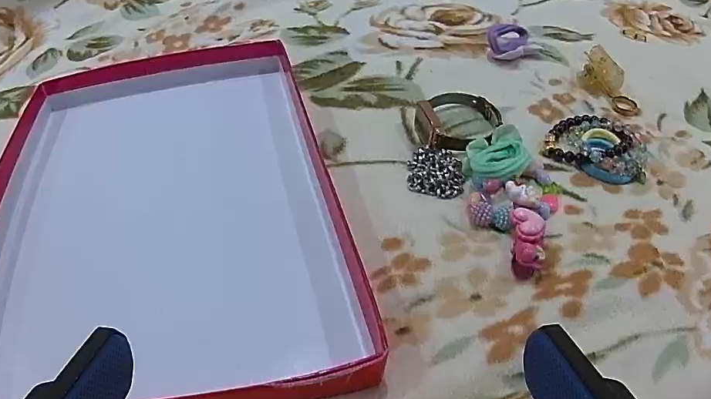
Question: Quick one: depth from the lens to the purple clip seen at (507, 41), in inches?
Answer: Somewhere near 14.6 inches.

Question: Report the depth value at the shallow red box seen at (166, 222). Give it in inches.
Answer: Approximately 10.5 inches.

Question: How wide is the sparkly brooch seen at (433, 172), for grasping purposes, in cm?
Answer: My estimate is 3.6 centimeters.

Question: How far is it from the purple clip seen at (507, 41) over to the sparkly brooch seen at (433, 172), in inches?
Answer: Around 6.6 inches.

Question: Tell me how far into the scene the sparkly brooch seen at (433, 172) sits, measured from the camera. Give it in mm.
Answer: 290 millimeters or so.

